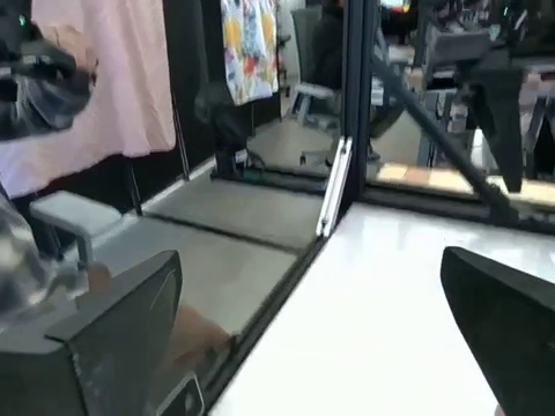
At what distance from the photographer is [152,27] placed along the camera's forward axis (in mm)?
2117

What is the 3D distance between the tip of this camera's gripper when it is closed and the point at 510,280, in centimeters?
4.9

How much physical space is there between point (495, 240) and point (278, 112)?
3.326 meters

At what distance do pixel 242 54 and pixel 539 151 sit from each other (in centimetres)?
221.4

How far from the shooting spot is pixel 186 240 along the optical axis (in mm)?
2014

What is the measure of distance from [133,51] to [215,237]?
1.123 metres

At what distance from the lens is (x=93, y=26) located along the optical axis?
1.853 m

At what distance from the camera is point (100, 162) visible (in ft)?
6.987

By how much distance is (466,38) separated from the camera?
22.0cm

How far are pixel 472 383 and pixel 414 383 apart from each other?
4.9 cm

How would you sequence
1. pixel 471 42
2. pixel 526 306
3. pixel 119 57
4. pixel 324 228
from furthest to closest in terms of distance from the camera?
pixel 119 57 → pixel 324 228 → pixel 471 42 → pixel 526 306

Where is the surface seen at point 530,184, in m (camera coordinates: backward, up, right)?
(-0.634, 0.040, 0.432)

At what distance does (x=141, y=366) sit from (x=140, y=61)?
7.650 feet

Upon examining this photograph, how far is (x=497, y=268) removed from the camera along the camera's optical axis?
3.48 inches

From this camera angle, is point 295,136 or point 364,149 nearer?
point 364,149

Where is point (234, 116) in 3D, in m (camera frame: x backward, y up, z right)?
(-0.682, 0.167, -0.079)

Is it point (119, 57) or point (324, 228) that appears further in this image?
point (119, 57)

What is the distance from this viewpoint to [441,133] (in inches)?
19.55

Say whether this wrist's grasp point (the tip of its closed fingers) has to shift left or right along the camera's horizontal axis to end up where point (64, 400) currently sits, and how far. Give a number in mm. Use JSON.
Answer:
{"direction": "left", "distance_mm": 44}

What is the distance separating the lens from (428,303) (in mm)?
407

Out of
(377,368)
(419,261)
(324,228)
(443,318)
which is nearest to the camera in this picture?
(377,368)

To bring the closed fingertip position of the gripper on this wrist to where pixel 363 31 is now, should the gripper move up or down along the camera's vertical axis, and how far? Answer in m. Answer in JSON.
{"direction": "up", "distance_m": 0.246}

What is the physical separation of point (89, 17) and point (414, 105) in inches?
75.07

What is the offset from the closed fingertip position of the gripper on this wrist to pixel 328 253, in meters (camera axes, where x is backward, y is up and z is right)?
(-0.390, -0.042, 0.058)

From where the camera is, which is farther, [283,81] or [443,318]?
[283,81]

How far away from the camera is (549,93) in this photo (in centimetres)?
150.0

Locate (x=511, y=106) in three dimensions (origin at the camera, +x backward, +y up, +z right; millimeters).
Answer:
(-221, 60, 140)
